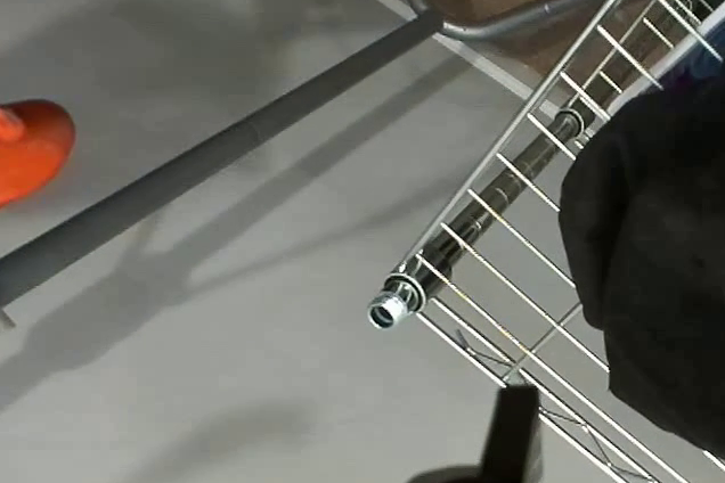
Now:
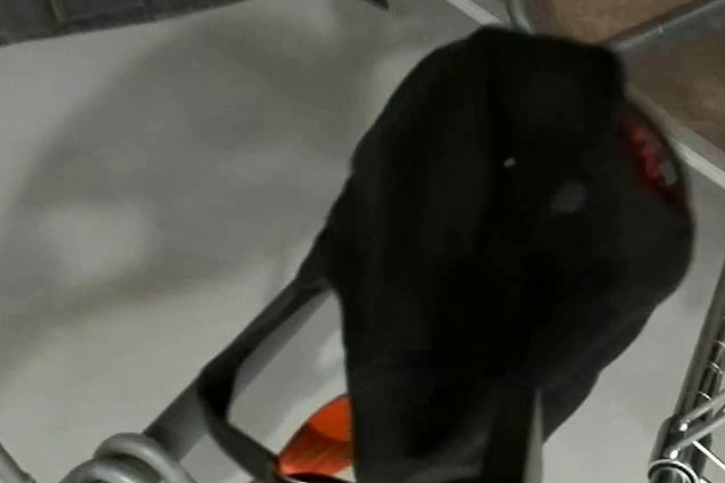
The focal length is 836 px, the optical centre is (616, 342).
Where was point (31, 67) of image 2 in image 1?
out of view
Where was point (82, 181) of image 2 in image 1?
out of view
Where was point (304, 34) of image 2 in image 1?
[222, 13]
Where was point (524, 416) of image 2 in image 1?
on the gripper
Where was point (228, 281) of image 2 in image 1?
hidden
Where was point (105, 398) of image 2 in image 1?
out of view
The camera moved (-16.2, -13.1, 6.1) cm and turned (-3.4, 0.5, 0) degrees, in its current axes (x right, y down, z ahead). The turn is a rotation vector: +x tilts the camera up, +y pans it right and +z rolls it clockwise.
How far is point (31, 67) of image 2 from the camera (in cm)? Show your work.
Same point in image 1: out of view, so can't triangulate
Depth ≈ 82.0 cm
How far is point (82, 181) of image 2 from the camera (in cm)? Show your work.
Same point in image 1: out of view, so can't triangulate
Depth ≈ 77.0 cm
